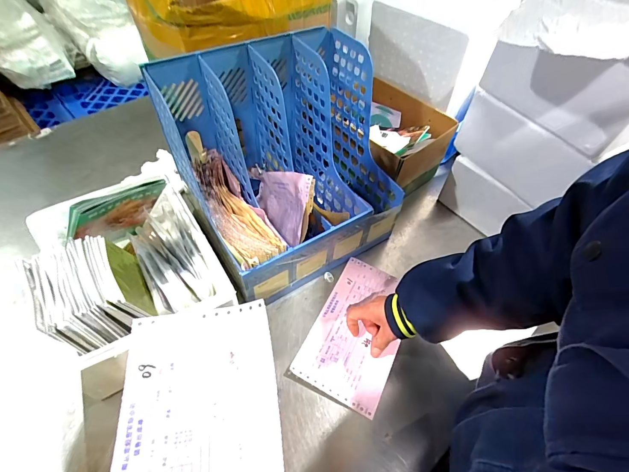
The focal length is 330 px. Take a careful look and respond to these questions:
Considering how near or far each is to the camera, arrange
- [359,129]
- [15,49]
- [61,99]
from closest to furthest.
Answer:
1. [359,129]
2. [15,49]
3. [61,99]

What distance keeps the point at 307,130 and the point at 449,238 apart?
0.37m

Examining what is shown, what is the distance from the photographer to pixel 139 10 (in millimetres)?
559

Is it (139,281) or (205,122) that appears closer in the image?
(139,281)

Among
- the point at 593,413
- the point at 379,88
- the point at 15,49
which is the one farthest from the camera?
the point at 15,49

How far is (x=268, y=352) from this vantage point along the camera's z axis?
0.33 m

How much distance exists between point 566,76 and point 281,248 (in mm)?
452

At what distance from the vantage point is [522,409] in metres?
0.32

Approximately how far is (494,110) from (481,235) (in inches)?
9.87

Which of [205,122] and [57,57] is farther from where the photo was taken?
[57,57]

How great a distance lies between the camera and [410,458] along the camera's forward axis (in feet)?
1.47

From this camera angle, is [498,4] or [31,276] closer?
[31,276]

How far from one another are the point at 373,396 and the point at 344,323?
11.9 cm

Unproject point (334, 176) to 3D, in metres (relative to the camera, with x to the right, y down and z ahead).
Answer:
(0.036, -0.108, 0.596)

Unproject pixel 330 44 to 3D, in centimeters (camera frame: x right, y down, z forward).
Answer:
(2.7, -31.9, 54.8)

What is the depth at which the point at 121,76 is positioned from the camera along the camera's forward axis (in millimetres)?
1713

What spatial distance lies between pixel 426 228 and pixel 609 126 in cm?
33.4

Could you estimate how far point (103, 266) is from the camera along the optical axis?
1.340ft

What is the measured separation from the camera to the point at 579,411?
16.2 cm

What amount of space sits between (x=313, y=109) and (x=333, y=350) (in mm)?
401

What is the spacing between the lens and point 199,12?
0.46 m

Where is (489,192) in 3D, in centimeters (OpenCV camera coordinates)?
(33.2, -8.3, 62.2)

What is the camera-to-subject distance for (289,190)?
57.8 centimetres
